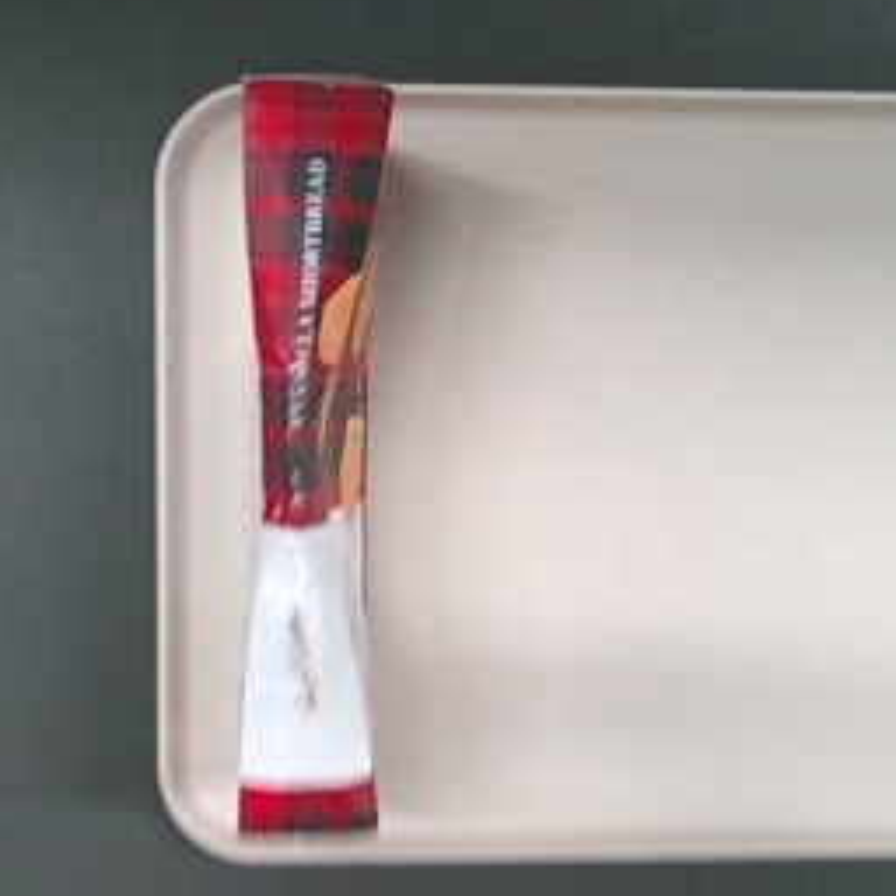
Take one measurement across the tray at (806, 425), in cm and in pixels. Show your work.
True size ≈ 26.8 cm
Edges: (710, 92), (710, 855)
Size in pixels = 855 - 92 = 763 px
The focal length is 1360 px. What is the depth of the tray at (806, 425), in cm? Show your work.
Distance from the camera = focal length * true size / size in pixels = 1360 * 26.8 / 763 = 47.8 cm
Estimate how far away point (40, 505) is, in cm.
47.3
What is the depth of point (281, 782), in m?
0.378
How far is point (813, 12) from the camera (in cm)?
45.8
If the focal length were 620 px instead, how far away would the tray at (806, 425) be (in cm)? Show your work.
Distance from the camera = focal length * true size / size in pixels = 620 * 26.8 / 763 = 21.8 cm
